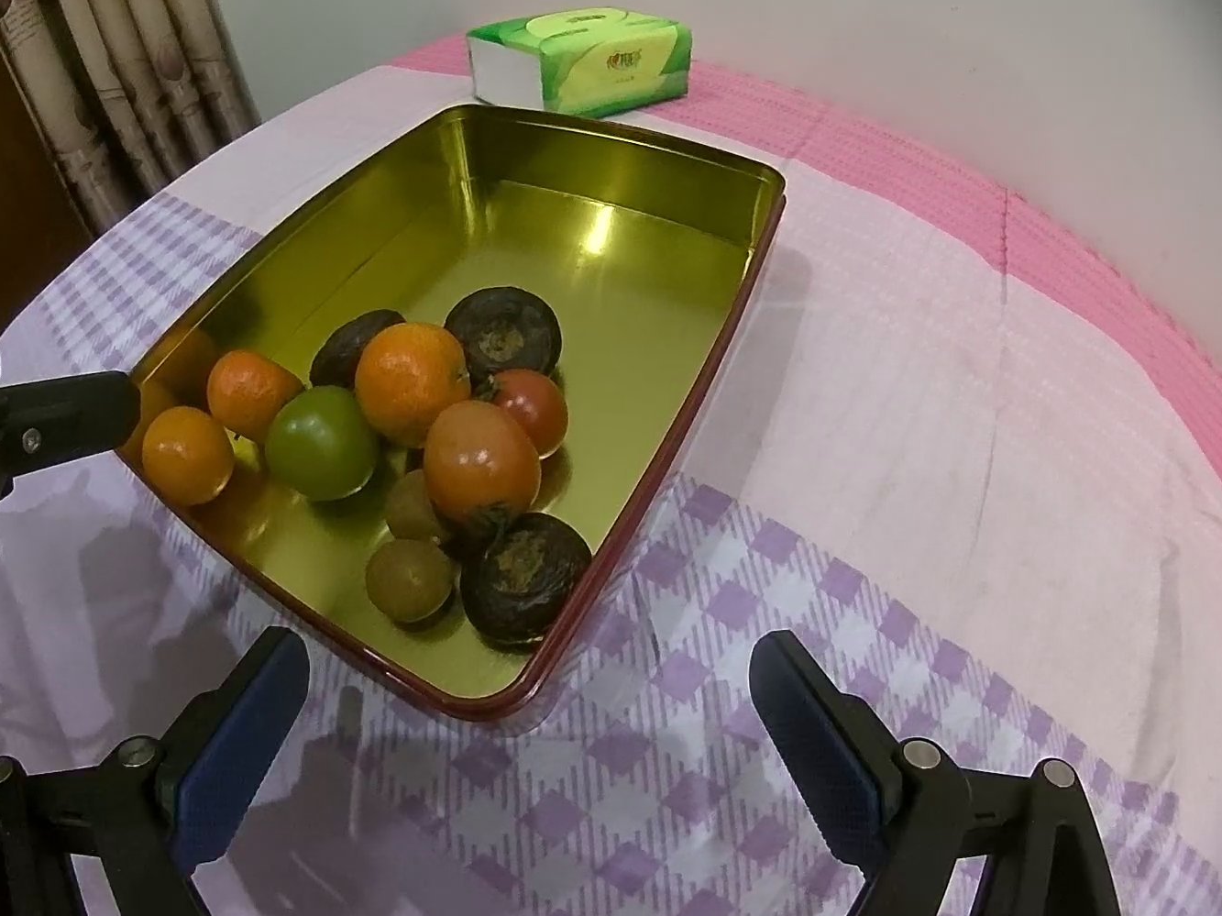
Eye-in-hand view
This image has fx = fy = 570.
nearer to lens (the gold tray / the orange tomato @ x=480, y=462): orange tomato
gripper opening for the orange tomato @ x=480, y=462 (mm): 29
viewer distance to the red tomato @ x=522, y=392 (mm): 166
